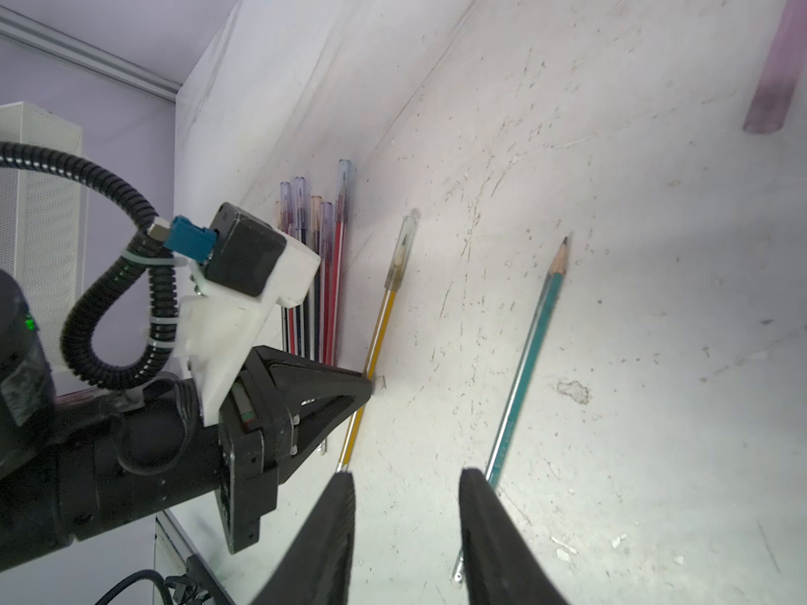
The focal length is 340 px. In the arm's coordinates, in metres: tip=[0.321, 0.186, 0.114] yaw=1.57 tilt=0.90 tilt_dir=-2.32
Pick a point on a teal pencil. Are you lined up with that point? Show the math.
Teal pencil: pixel (558, 267)
Where the gripper would land if it went straight down: (541, 422)
Offset right in the picture ≈ 0.012 m
Offset up in the picture ≈ 0.070 m
Picture right, in the arm's axes = (cos(yaw), sin(yaw)) = (cos(1.57), sin(1.57)) = (0.001, 1.000)
Picture up, in the arm's axes = (-sin(yaw), cos(yaw)) = (-1.000, 0.001)
Move = offset right × picture right + offset up × picture up = 0.012 × (0.001, 1.000) + 0.070 × (-1.000, 0.001) = (-0.070, 0.012) m
Goal = tip + move = (0.321, 0.186) + (-0.070, 0.012) = (0.251, 0.198) m
Length of the move = √((-0.070)² + 0.012²) = 0.071 m
Lined up (within 0.02 m)? 0.071 ≥ 0.02, so no
